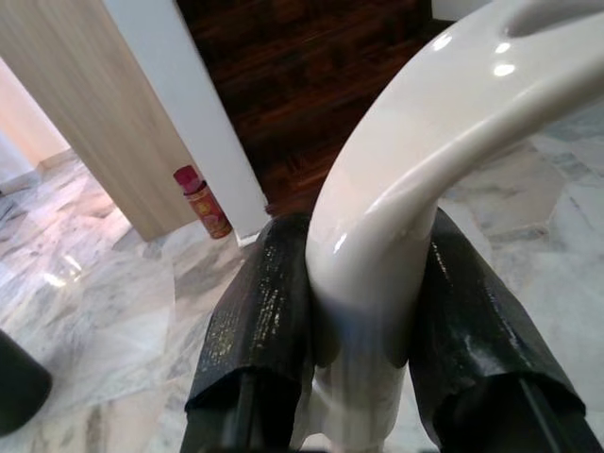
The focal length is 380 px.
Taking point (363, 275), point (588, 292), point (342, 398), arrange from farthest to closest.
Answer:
point (588, 292)
point (342, 398)
point (363, 275)

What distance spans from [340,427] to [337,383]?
0.060 feet

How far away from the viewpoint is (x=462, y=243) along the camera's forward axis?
75 millimetres

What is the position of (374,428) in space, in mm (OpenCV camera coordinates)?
(19, 52, 96)

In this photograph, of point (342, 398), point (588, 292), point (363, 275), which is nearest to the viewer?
point (363, 275)

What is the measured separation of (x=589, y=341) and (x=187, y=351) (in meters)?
1.038

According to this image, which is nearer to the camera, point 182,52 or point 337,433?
point 337,433

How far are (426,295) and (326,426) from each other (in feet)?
0.158

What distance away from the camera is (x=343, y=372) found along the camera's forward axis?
0.077 m

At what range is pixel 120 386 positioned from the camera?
1.153 metres

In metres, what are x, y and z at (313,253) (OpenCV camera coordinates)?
(0.002, 0.005, 0.065)

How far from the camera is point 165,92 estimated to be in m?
1.017

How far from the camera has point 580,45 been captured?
0.068m

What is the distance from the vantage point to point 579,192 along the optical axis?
3.717ft

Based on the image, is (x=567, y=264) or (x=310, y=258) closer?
(x=310, y=258)

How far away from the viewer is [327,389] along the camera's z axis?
0.084 m

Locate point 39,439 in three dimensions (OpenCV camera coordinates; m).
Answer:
(-0.744, 0.623, 1.108)

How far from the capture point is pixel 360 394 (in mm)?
82

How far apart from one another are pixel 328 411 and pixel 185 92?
3.490 feet

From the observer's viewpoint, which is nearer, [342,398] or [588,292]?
[342,398]

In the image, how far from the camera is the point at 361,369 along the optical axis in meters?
0.075
